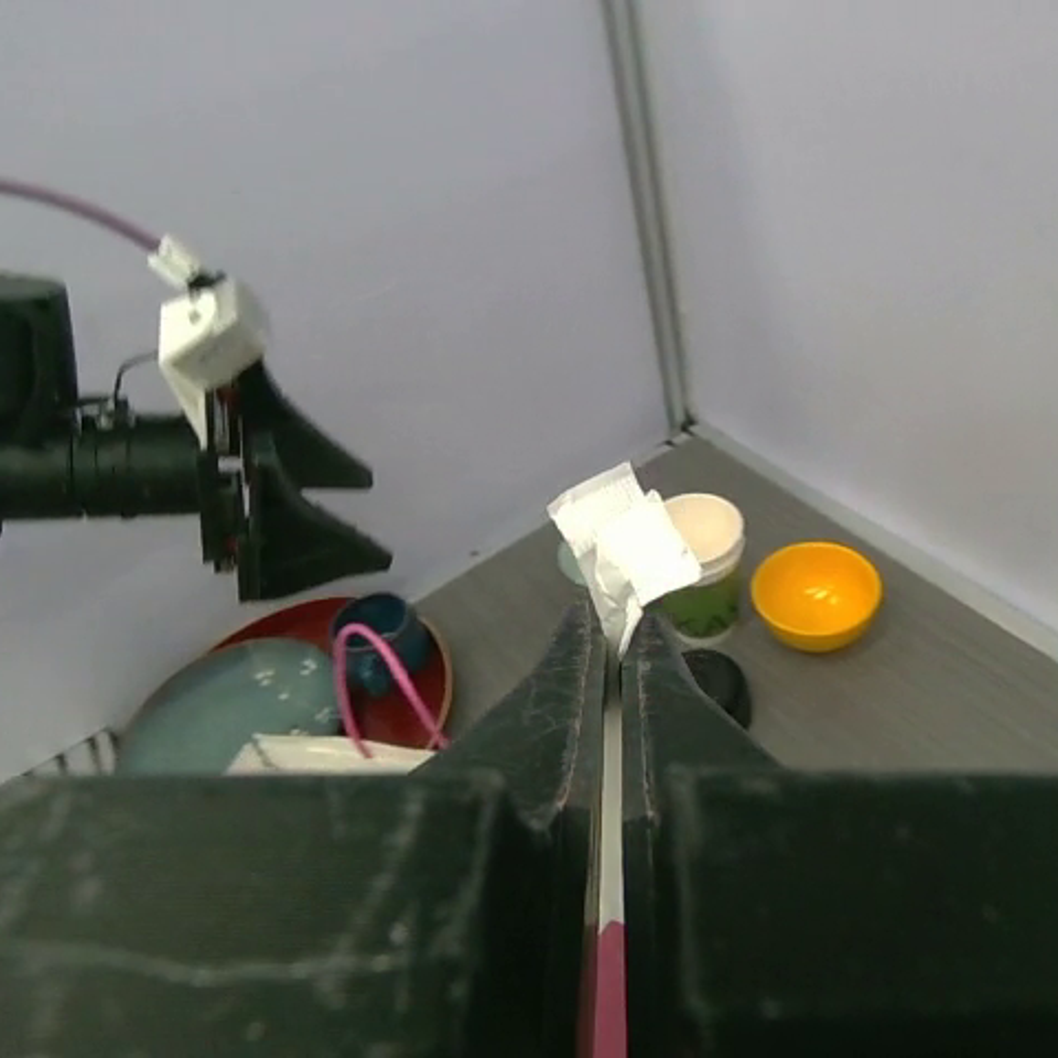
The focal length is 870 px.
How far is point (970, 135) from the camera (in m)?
0.60
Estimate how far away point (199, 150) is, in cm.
66.0
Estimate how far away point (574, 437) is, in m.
1.03
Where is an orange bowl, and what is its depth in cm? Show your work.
Position in the image: (816, 594)
Opposite edges: (752, 597), (880, 597)
Apparent span = 880 - 752 = 128 px
Real span ≈ 11.1 cm
Depth = focal length · real span / apparent span = 870 · 11.1 / 128 = 75.4 cm
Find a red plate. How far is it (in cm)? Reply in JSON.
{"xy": [391, 721], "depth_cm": 78.9}
